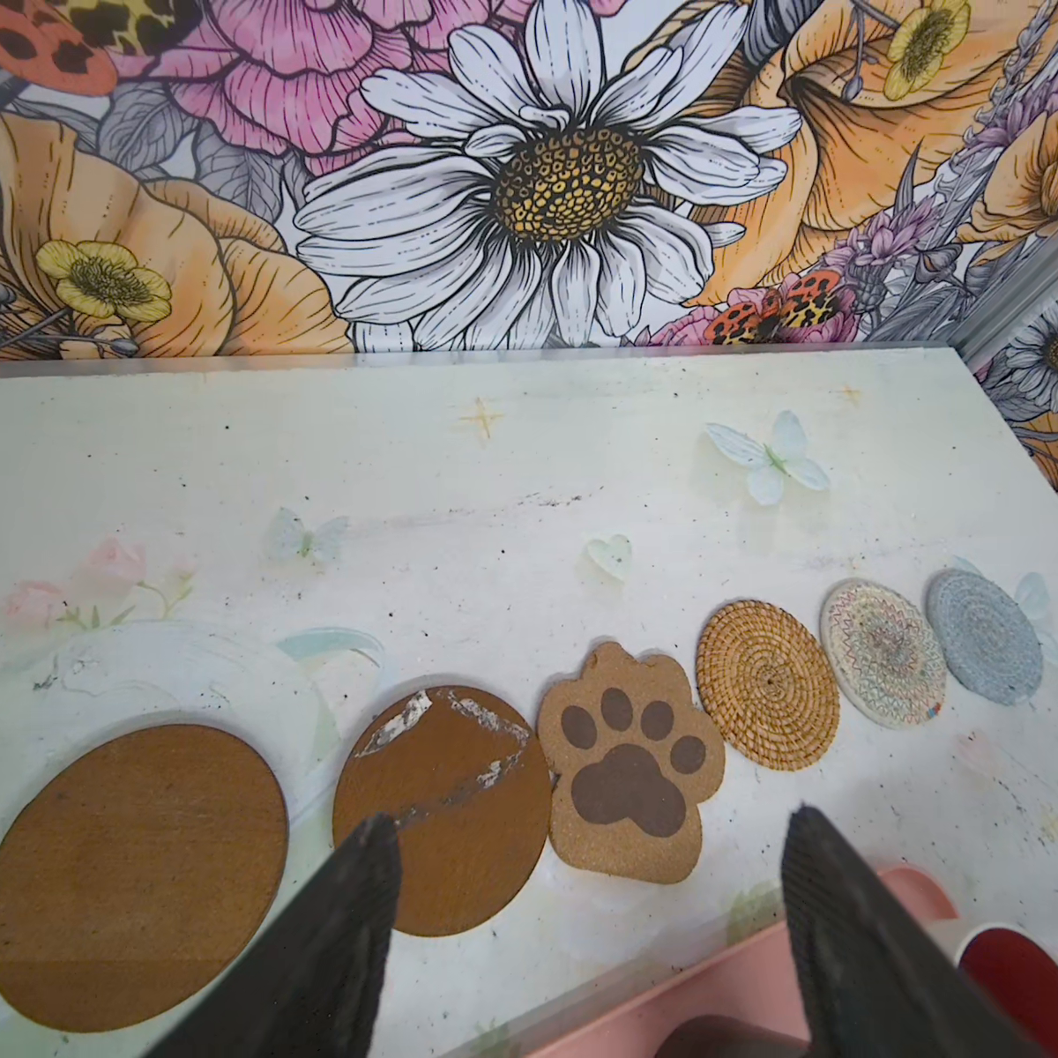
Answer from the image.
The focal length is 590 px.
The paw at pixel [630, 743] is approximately 11.1 centimetres in width.
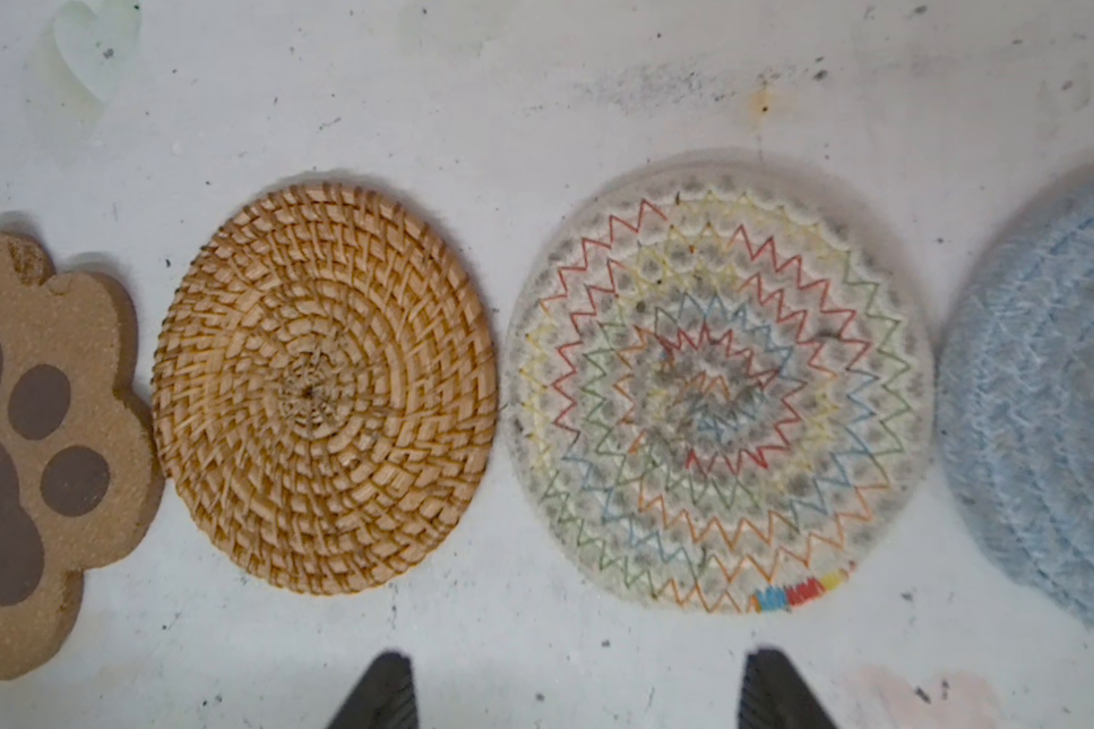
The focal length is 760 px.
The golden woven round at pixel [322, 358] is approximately 10.6 centimetres in width.
